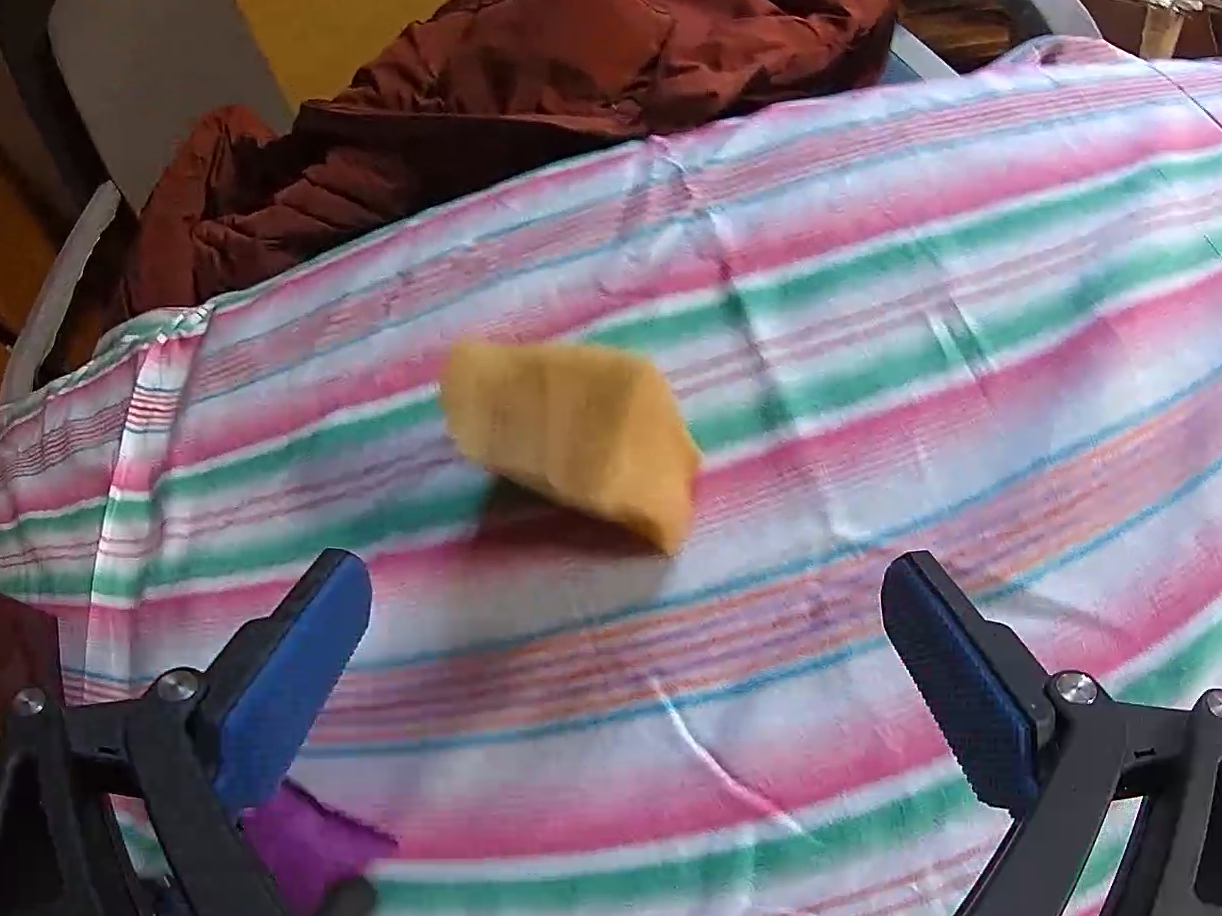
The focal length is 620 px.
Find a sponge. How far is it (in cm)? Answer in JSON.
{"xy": [569, 440], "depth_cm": 15.1}
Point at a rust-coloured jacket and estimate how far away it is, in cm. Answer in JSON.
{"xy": [529, 95], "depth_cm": 36.5}
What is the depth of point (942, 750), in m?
0.131
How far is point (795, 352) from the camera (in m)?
0.211
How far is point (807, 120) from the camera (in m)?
0.275
